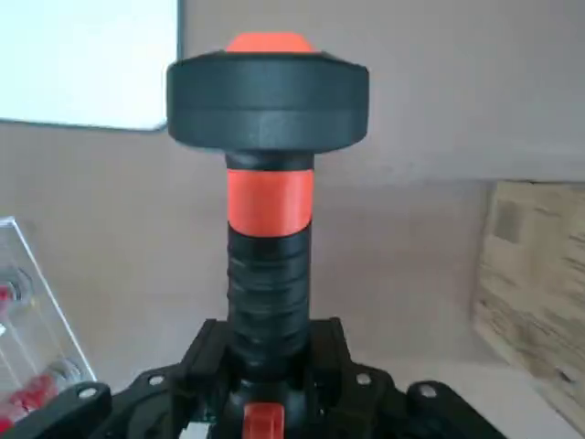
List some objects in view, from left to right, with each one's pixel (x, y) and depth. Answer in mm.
1. clear plastic container: [40, 355]; 484 mm
2. cardboard box: [529, 302]; 355 mm

